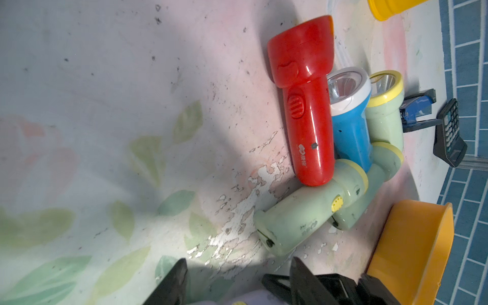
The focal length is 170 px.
1. how to center the jaws on the red flashlight at (303, 105)? left or right, up or down, how much
Answer in cm. Use a full sentence.
To aim the arm at the red flashlight at (303, 105), jog it 4.9 cm right and 6.6 cm up.
2. Range to the yellow storage box at (412, 250) (cm)? Use a full sentence.
The camera sees the yellow storage box at (412, 250) at a depth of 29.0 cm.
3. Where's the yellow storage box at (412, 250) relative to the claw, left or right? Use a full sentence.
In the photo, the yellow storage box at (412, 250) is found to the right of the gripper.
4. Estimate the distance from the camera to the red flashlight at (303, 105). Answer in cm. Use a full sentence.
In camera coordinates, the red flashlight at (303, 105) has a depth of 13.0 cm.
